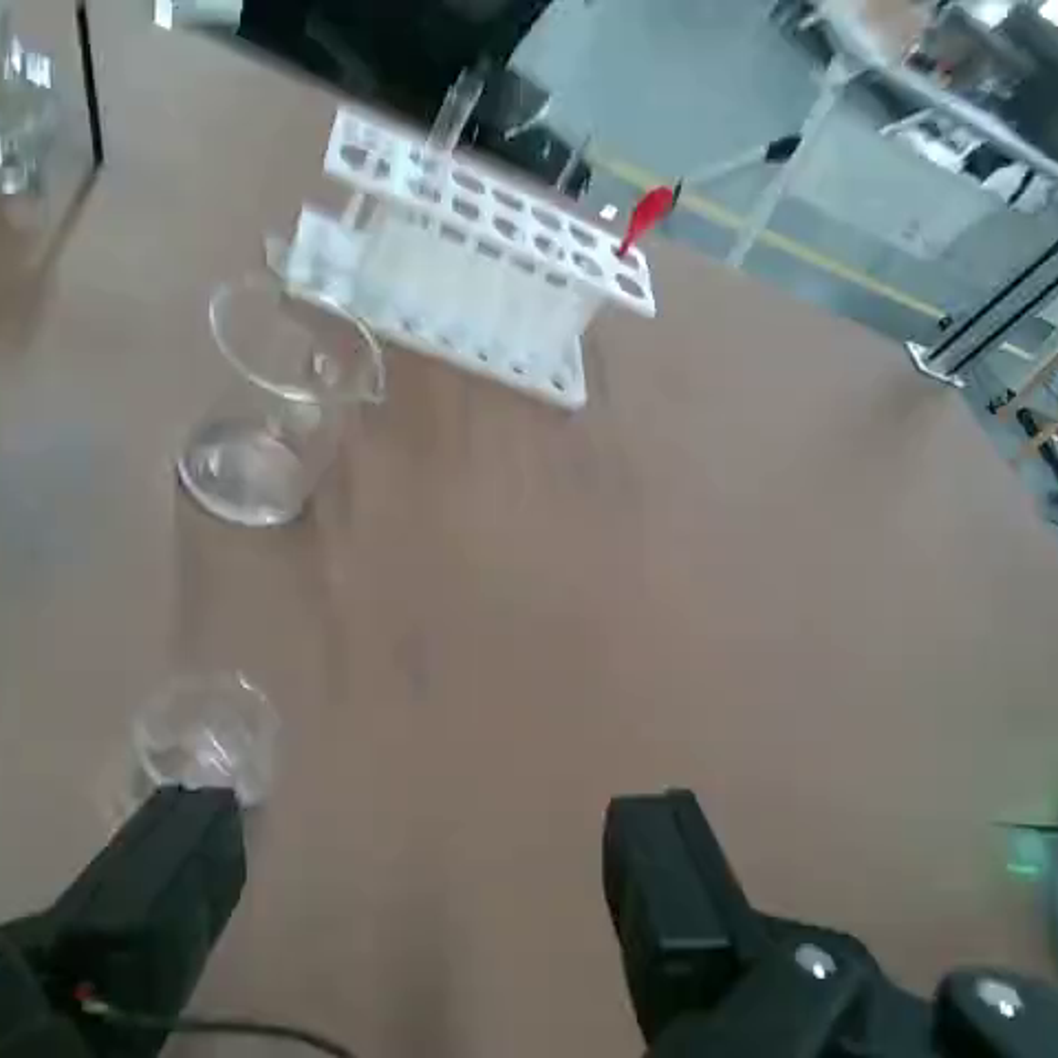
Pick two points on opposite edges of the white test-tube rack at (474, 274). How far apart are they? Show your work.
True size ≈ 11.8 cm
Edge pixels: (436, 355), (508, 182)
Size in the image = √((508 - 436)² + (355 - 182)²) = 187 px
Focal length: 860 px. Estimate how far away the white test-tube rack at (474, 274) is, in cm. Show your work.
Depth = focal length × true size / size in the image = 860 × 11.8 / 187 = 54.3 cm
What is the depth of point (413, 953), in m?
0.338
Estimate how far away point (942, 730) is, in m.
0.580
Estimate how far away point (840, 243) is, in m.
3.239
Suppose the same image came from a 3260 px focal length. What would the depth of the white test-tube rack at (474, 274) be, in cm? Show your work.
Depth = focal length × true size / size in the image = 3260 × 11.8 / 187 = 205.7 cm
